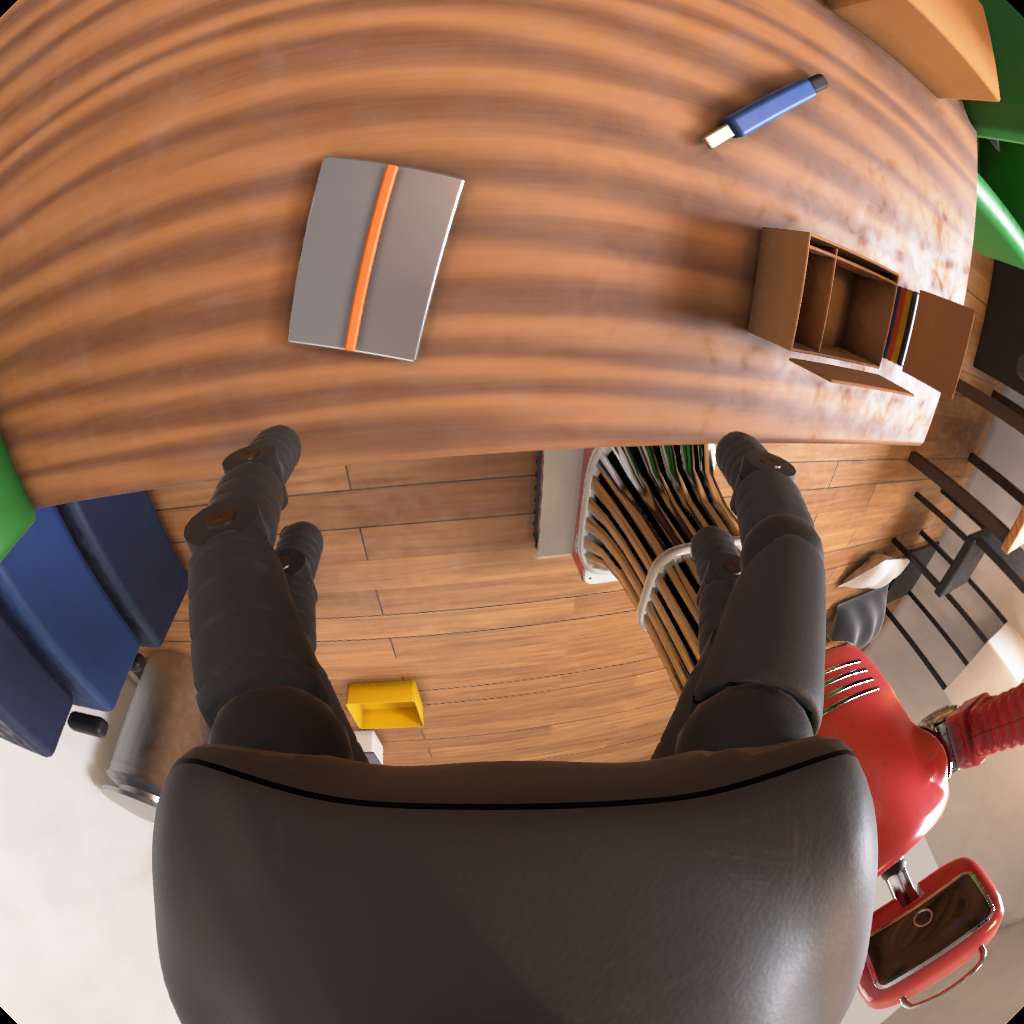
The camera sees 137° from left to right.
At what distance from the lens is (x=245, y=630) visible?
0.049 meters

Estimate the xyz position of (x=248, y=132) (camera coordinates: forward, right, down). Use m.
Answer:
(0.174, -0.184, -0.265)

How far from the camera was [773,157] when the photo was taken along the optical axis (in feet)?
0.745

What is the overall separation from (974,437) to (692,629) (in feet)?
9.124

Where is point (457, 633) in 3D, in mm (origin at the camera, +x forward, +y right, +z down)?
(1549, -203, 453)

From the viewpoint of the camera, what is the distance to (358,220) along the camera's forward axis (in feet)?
0.746

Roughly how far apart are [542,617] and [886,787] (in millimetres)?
1317

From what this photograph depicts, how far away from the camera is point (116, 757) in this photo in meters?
0.946

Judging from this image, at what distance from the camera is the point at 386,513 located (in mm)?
1199

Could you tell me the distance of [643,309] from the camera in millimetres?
304

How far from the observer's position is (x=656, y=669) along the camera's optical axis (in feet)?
6.454

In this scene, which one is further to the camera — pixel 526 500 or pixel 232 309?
pixel 526 500

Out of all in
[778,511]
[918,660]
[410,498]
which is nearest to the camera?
[778,511]

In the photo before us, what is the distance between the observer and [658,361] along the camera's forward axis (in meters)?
0.332

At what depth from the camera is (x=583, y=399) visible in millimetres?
343

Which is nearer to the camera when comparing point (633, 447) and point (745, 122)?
point (745, 122)

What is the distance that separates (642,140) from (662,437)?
260 mm

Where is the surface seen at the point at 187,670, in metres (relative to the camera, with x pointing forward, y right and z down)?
(1.391, -1.397, 0.682)

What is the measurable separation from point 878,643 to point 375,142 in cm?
420.1

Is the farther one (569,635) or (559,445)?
(569,635)

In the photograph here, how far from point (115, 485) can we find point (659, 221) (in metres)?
0.549

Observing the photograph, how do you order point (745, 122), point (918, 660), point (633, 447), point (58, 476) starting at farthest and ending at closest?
point (918, 660) > point (633, 447) > point (58, 476) > point (745, 122)

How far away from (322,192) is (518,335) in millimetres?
180
